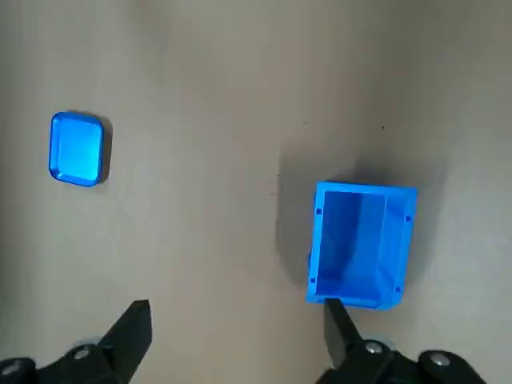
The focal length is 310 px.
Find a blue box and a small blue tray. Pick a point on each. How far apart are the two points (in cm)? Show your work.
Blue box: pixel (360, 244), depth: about 44.3 cm
Small blue tray: pixel (77, 150), depth: about 48.1 cm
Gap in the image plane: about 45.2 cm
Depth gap = 48.1 - 44.3 = 3.8 cm
Distance = sqrt(gap in the image plane^2 + depth gap^2) = sqrt(45.2^2 + 3.8^2) = 45.4 cm
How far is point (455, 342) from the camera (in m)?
0.449
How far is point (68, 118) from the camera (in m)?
0.475
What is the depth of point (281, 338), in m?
0.491
